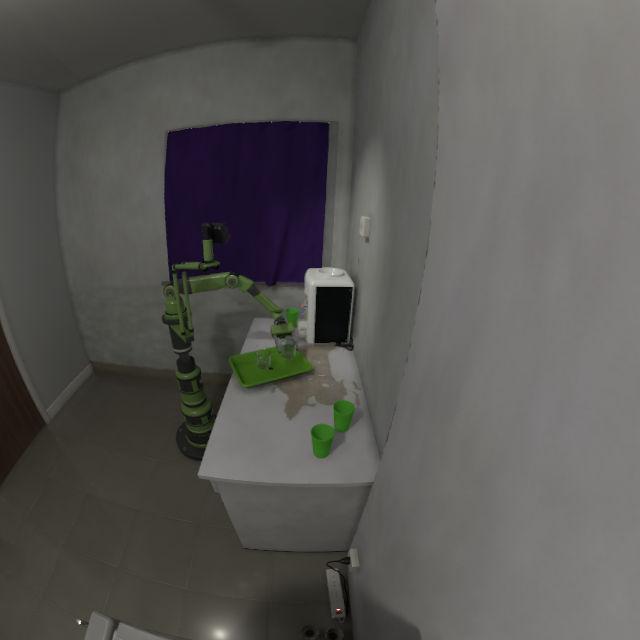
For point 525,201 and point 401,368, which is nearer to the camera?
point 525,201

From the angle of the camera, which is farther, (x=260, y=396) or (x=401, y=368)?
(x=260, y=396)

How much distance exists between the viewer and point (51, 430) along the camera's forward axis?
150.7 cm

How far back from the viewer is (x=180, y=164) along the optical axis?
1587mm

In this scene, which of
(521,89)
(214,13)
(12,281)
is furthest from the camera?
(12,281)

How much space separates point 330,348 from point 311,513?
0.86 metres

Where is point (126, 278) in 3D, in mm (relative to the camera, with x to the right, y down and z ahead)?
(-1532, -329, 1926)

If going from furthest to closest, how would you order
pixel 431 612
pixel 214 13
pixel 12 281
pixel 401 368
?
1. pixel 12 281
2. pixel 214 13
3. pixel 401 368
4. pixel 431 612

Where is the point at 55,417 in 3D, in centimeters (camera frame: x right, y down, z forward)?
(-225.6, 83.1, 163.8)

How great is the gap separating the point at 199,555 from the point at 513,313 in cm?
164.4

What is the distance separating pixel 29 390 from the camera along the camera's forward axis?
4.591ft

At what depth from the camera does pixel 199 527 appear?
1.19 meters

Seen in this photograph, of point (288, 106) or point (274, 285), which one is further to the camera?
point (274, 285)

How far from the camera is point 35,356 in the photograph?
150.5cm

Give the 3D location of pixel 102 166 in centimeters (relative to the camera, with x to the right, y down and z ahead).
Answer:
(-164.1, -115.8, 153.4)

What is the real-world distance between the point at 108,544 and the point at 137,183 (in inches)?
90.96

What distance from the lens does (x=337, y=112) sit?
1519 mm

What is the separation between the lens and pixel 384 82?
82.0cm

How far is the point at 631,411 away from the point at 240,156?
2002mm

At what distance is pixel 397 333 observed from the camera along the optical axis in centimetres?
80.4

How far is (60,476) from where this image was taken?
1193 mm

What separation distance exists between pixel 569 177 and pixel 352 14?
1795 mm

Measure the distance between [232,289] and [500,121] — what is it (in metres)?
1.96
